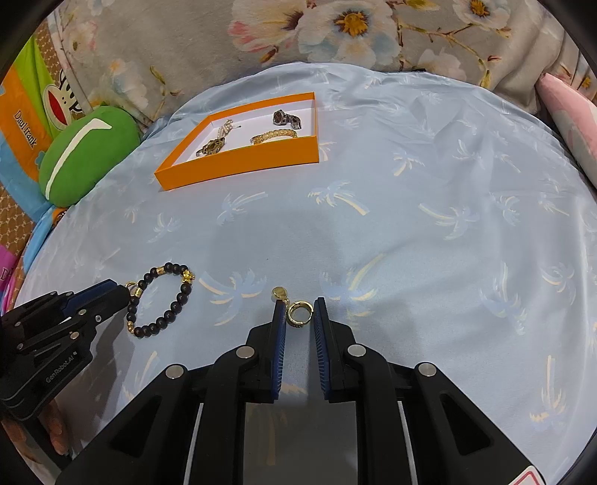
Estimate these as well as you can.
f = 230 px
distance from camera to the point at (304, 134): 28.5 centimetres.
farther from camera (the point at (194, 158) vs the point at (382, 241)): The point at (194, 158).
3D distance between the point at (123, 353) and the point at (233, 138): 33.0 centimetres.
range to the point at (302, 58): 38.3 centimetres.
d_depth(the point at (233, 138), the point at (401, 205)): 15.4 centimetres.
